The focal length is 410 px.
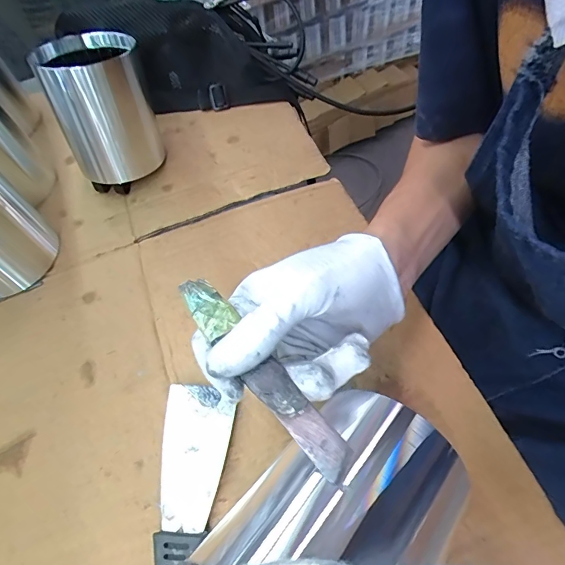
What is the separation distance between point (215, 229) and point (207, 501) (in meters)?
0.23

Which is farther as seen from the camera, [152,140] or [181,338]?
[152,140]

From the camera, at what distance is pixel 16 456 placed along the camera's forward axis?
0.29 metres

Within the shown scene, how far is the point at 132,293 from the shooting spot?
1.183ft

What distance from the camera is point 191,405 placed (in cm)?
29.0

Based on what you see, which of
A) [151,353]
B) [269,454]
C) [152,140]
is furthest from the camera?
[152,140]

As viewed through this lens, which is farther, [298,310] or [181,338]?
[181,338]

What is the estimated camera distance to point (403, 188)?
31.5 cm

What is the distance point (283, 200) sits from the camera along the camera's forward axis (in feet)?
1.31

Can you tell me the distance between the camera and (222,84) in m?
0.48

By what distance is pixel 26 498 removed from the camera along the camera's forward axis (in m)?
0.28

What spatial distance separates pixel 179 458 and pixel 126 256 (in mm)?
196

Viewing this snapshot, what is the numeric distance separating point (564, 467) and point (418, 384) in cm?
16.3

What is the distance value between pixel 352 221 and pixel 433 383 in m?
0.16

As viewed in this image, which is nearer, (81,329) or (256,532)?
(256,532)

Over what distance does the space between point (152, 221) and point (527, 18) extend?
1.078 feet

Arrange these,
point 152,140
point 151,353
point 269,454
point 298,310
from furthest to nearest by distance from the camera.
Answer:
point 152,140
point 151,353
point 269,454
point 298,310

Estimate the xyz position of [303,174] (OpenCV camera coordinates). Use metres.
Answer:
(0.021, -0.110, 0.415)

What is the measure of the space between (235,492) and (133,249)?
234 mm

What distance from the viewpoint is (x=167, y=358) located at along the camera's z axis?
322 mm

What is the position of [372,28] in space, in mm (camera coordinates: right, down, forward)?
(354, -1000, 1608)

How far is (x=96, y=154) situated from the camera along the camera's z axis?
0.42 metres

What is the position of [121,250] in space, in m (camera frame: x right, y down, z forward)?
(-0.152, -0.030, 0.388)
